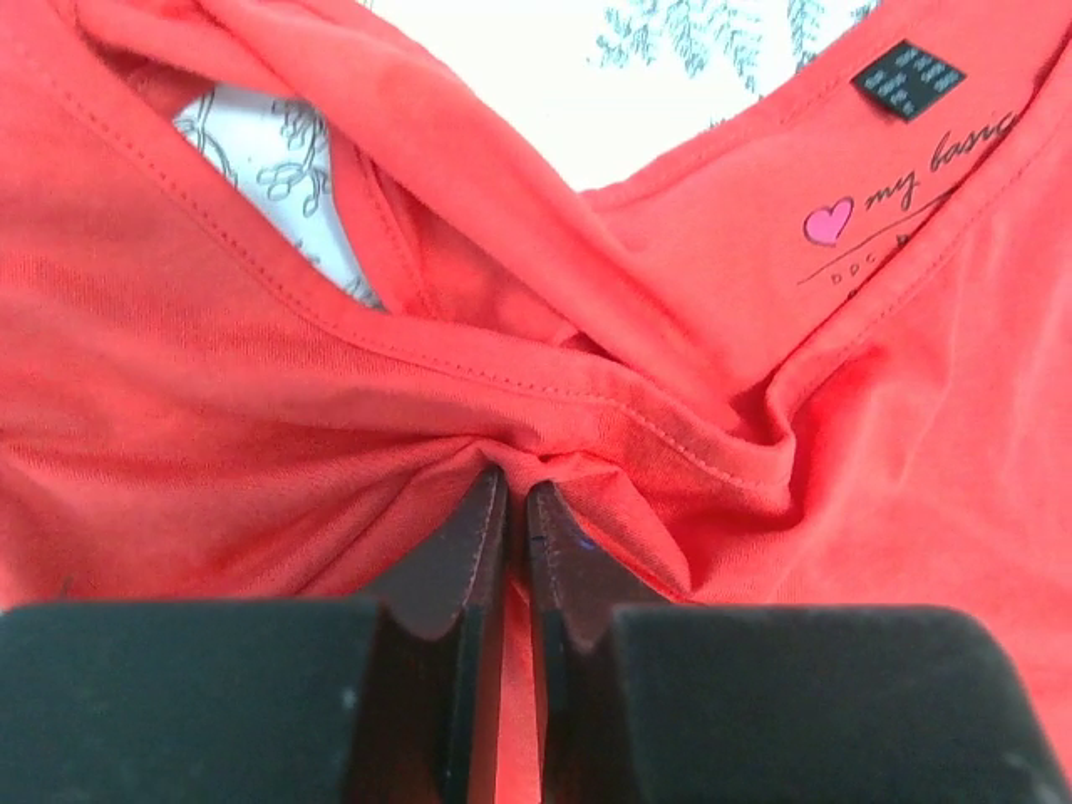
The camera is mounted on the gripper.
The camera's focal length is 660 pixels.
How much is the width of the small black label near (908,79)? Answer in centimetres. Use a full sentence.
The span of the small black label near (908,79) from edge to edge is 1.7 cm.
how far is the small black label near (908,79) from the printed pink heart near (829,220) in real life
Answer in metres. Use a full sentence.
The segment joining the printed pink heart near (829,220) and the small black label near (908,79) has a length of 0.035 m.
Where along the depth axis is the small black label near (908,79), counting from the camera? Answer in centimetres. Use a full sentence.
The small black label near (908,79) has a depth from the camera of 14.5 cm.
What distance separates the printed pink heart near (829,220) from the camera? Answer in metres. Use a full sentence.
The estimated depth of the printed pink heart near (829,220) from the camera is 0.147 m.
